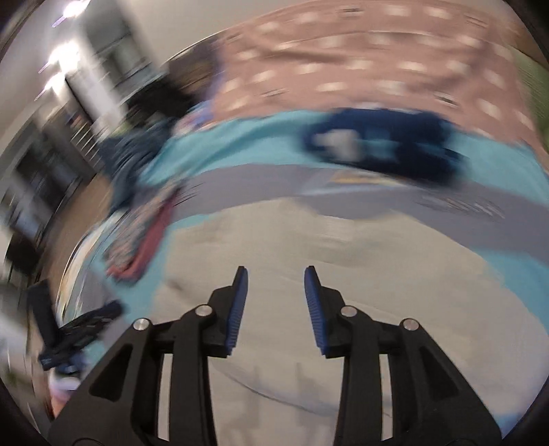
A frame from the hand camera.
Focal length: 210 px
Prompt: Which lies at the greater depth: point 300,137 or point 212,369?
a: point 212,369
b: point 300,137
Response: b

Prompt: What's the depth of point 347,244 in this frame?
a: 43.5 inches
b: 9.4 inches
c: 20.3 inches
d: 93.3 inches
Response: b

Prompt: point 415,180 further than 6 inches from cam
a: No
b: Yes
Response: b

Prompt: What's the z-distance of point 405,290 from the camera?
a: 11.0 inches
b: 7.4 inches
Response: b

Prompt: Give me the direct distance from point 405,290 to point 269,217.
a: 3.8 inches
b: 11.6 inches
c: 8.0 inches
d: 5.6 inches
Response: c

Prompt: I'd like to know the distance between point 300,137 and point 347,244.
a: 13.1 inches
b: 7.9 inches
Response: a

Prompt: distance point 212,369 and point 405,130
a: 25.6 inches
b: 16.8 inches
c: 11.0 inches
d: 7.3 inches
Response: b

